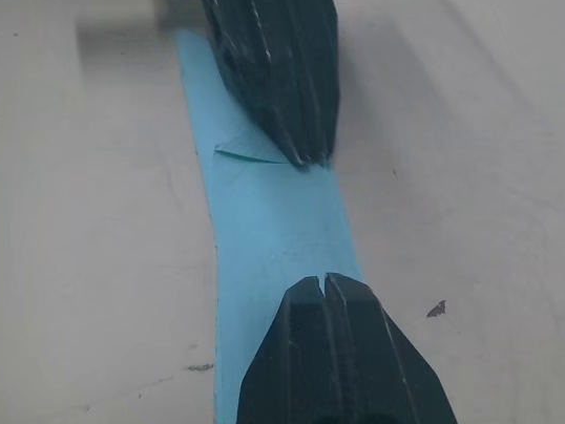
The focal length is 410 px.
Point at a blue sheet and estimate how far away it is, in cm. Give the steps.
Position in the image: (278, 215)
Endpoints: (214, 233), (346, 220)
Span in pixels = sqrt((346 - 214)^2 + (233 - 220)^2) = 133 px
Physical span ≈ 3.7 cm
Depth = focal length * physical span / span in pixels = 410 * 3.7 / 133 = 11.4 cm
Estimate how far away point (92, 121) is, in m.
0.129
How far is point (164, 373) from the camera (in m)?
0.096
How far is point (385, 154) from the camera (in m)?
0.136
